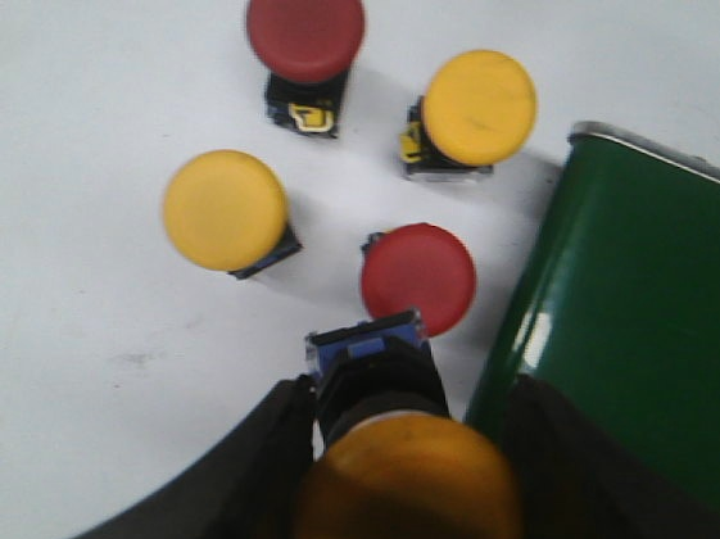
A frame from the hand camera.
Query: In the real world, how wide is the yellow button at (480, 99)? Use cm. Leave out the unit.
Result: 3.7
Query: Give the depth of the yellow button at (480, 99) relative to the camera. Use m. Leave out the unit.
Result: 0.207
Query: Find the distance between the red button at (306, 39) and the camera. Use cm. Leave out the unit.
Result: 20.0
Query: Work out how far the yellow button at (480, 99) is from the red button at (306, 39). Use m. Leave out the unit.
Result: 0.059
